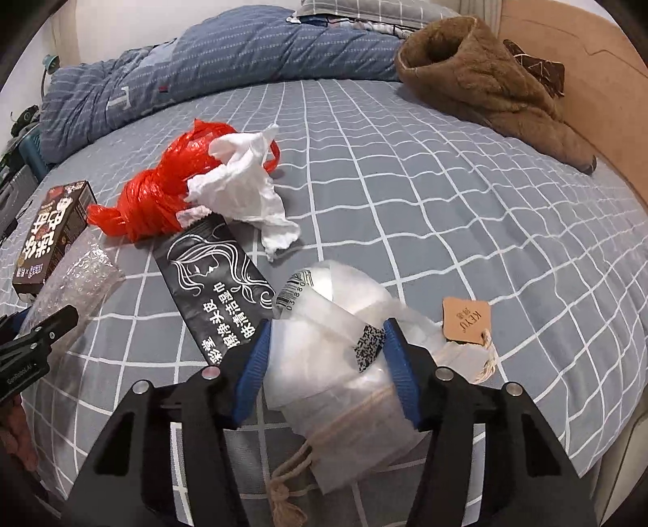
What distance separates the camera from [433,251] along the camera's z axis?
17.3cm

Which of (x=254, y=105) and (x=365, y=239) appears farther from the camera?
(x=254, y=105)

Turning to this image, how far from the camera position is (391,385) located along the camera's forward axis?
0.088m

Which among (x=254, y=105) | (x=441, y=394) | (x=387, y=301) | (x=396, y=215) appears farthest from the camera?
(x=254, y=105)

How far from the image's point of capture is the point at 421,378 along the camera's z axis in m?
0.072

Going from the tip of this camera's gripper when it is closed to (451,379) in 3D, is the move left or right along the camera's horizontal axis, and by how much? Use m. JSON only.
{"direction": "right", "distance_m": 0.039}

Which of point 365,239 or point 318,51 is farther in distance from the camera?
point 318,51

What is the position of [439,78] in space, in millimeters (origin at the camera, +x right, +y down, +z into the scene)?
(209, -353, 345)

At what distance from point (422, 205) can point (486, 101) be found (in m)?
0.347

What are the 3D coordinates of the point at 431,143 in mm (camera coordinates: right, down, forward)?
(134, -159, 282)

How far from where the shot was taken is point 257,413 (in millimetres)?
103

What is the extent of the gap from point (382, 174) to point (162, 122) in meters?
0.624

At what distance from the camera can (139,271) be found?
163 millimetres

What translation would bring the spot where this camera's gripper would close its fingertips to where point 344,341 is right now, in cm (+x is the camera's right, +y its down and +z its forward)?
(0.5, -0.4, -2.7)

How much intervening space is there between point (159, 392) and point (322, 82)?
0.755 meters

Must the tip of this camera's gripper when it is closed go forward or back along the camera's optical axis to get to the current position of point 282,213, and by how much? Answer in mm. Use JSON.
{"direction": "forward", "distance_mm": 42}

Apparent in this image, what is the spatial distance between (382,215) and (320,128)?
209mm

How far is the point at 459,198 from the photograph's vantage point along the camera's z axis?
0.210 m

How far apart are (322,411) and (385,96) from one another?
23.65 inches

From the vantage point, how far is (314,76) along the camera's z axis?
589 millimetres

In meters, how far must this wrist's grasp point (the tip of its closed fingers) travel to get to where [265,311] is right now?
0.040

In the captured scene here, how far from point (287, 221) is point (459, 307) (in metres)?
0.125

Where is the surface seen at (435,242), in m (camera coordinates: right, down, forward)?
(0.080, -0.017, 0.179)

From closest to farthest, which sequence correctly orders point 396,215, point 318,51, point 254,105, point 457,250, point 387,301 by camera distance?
point 387,301
point 457,250
point 396,215
point 254,105
point 318,51

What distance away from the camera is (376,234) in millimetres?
183

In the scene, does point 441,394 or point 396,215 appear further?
point 396,215

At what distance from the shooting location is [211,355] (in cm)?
12.1
